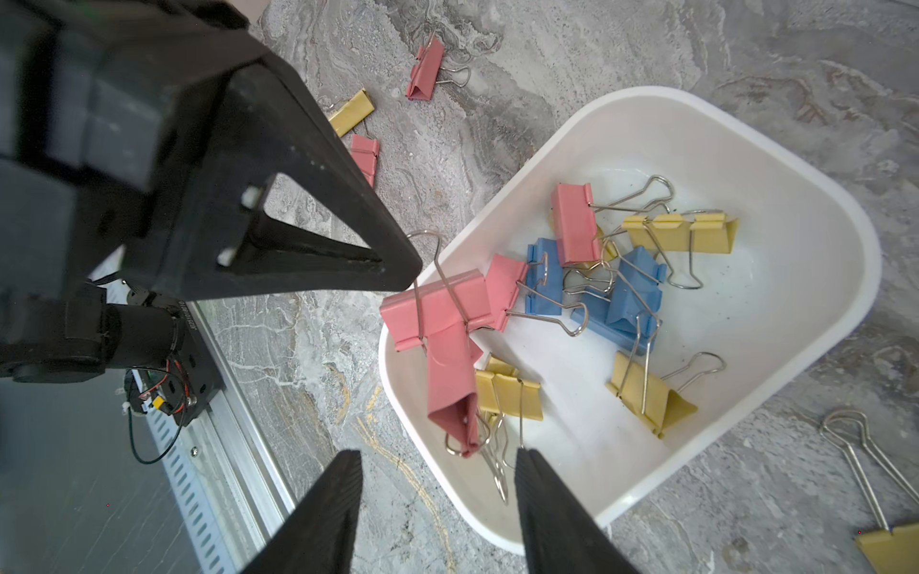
Input: Seen from the camera, does reaching the yellow clip near (x=355, y=110) from its right put the hand between the pink clip near (x=572, y=198) and the yellow clip near (x=355, y=110)?
1) no
2) yes
Output: 2
Input: If the yellow clip near (x=355, y=110) and the pink clip near (x=572, y=198) were both pushed rightward across the camera's view, which of the pink clip near (x=572, y=198) or the yellow clip near (x=355, y=110) would be in the lead?
1) the pink clip
2) the yellow clip
Output: 1
Input: If the yellow clip near (x=355, y=110) and the pink clip near (x=572, y=198) were lined up directly in front of the lens without changing how far each is from it, which would stay fully visible, the pink clip near (x=572, y=198) or the yellow clip near (x=355, y=110)?
1) the pink clip
2) the yellow clip
Output: 1
